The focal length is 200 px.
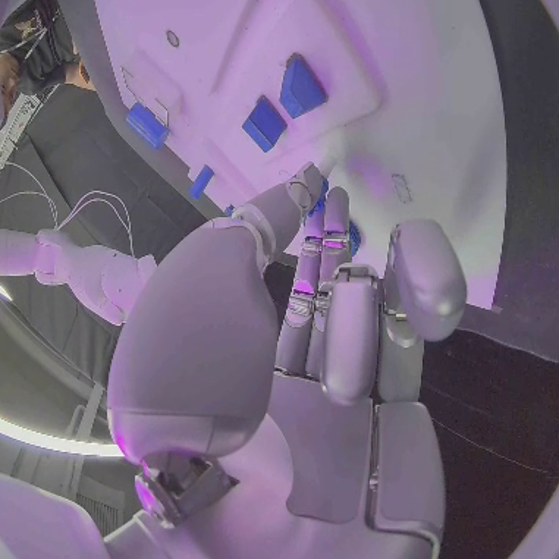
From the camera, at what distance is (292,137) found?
116 mm

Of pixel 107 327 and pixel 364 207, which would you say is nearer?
pixel 364 207

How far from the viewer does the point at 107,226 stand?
2.964 feet

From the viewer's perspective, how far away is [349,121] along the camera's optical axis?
8.3 centimetres

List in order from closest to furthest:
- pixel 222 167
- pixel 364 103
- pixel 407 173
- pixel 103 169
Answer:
pixel 364 103 < pixel 407 173 < pixel 222 167 < pixel 103 169

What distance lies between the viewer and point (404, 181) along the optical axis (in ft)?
0.33

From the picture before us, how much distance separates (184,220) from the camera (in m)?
1.10

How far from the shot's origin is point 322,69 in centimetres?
6.9

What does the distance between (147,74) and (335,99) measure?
18.2cm

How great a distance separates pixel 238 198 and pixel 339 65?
0.22 m

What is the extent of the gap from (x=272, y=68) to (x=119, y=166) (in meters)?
1.36

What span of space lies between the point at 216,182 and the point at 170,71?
0.484ft

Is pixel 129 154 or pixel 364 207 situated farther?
pixel 129 154

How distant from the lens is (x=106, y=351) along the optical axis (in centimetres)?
94.3

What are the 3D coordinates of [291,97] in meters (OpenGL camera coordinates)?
(0.006, 0.063, -0.072)

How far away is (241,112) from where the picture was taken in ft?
0.42

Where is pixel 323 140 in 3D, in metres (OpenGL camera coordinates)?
(0.029, 0.071, -0.114)

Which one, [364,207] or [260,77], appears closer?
[260,77]

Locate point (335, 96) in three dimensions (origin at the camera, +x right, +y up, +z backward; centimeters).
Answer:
(2.8, 6.9, -7.7)

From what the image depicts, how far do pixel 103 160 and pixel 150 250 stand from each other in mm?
585

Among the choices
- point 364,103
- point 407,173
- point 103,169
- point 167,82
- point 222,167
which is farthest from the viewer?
point 103,169

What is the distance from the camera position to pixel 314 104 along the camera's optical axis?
0.254 ft

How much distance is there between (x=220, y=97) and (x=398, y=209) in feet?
0.49
